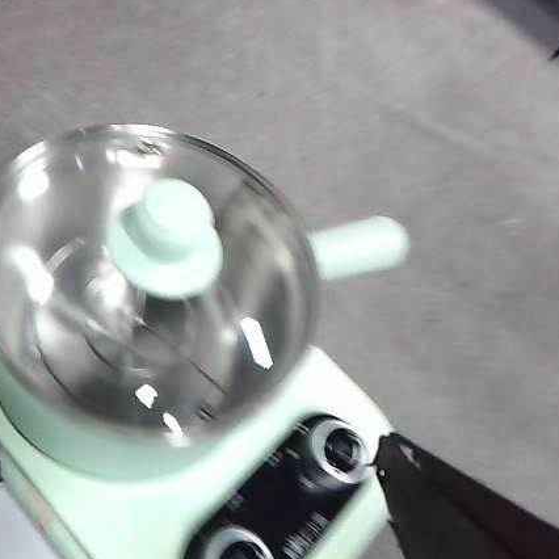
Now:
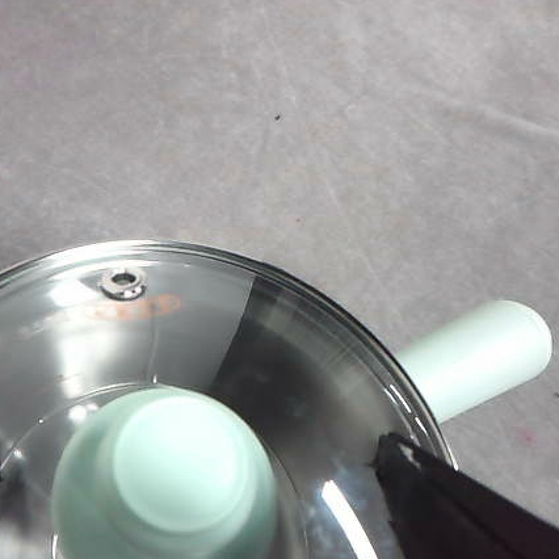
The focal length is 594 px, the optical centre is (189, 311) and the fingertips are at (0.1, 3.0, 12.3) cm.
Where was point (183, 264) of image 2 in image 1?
[182, 149]
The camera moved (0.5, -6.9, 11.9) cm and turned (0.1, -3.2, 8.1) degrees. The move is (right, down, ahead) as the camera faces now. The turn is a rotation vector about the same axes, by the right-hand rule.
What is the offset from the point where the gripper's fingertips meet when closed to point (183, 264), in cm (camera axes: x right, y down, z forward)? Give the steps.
In image 1: (182, 149)
Lens distortion: small
Without the rotation = (182, 149) rotated by (-0.1, 3.2, -8.1) degrees = (192, 150)
Disparity in y = 150 - 264 = -114 px
Pixels from centre = 150 - 311 = -161 px
Depth = (focal length * move down - pixels from centre * move ahead) / disparity = (594 * (-6.9) - (-161) * 11.9) / (-114) = (-4098.6 - (-1915.9)) / (-114) = -2182.7 / (-114) = 19.1 cm
Right of the camera = (x - centre x) * depth / focal length = (183 - 189) * 19.1 / 594 = -0.2 cm
Down from the camera = (y - centre y) * depth / focal length = (264 - 311) * 19.1 / 594 = -1.5 cm
Offset = (right, down, depth) - fingertips = (-0.2, -1.5, 19.1) - (0.1, 3.0, 12.3) = (-0.3, -4.5, 6.8) cm
Between the fingers? no
